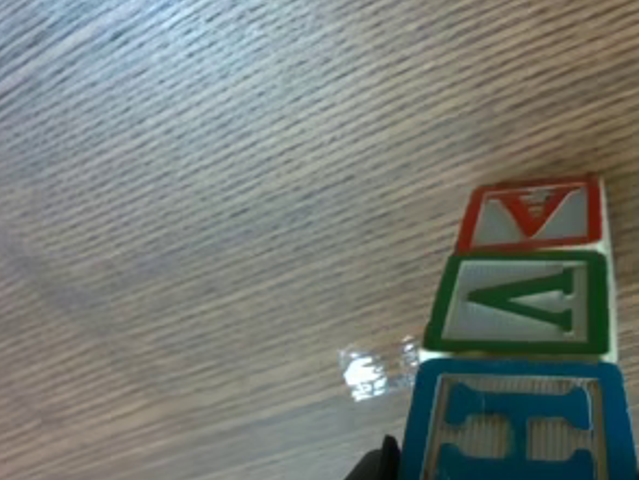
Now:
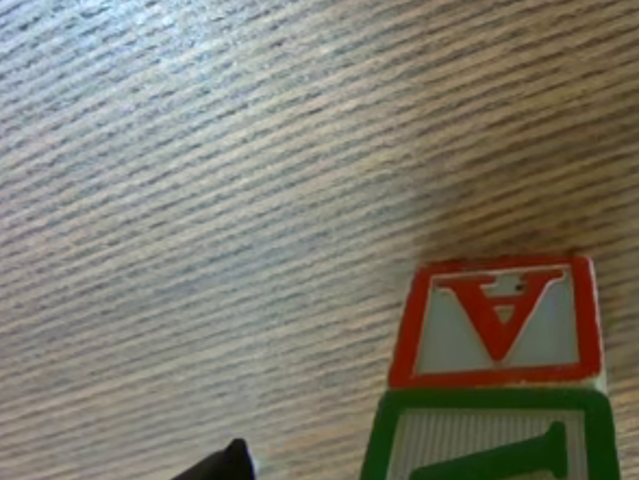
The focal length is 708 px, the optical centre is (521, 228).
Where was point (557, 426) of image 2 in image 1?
[568, 270]
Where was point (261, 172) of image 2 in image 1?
[364, 119]
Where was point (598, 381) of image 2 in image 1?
[599, 246]
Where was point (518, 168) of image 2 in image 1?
[546, 110]
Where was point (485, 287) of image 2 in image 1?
[524, 198]
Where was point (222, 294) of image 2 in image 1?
[332, 215]
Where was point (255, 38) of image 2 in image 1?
[363, 20]
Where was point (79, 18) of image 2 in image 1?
[247, 12]
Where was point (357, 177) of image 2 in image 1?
[431, 120]
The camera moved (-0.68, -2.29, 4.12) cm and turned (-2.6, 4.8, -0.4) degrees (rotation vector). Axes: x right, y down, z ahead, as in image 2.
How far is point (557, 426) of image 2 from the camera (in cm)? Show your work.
Match in image 1: (568, 270)
Lens distortion: small
Corrected for the turn = (568, 270) rotated by (2.6, -4.8, 0.4) degrees = (508, 238)
Parallax in y = 238 - 426 = -188 px
Pixels from centre = 238 - 228 = 10 px
Depth = (focal length · move down - pixels from centre · move ahead) / parallax = (708 · (-2.29) - 10 · 4.12) / (-188) = (-1621.32 - 41.2) / (-188) = -1662.52 / (-188) = 8.8 cm
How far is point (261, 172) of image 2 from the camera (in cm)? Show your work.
Match in image 1: (364, 119)
Lens distortion: small
Corrected for the turn = (364, 119) rotated by (2.6, -4.8, 0.4) degrees = (300, 82)
Parallax in y = 82 - 172 = -90 px
Pixels from centre = 82 - 228 = -146 px
Depth = (focal length · move down - pixels from centre · move ahead) / parallax = (708 · (-2.29) - (-146) · 4.12) / (-90) = (-1621.32 - (-601.52)) / (-90) = -1019.8 / (-90) = 11.3 cm
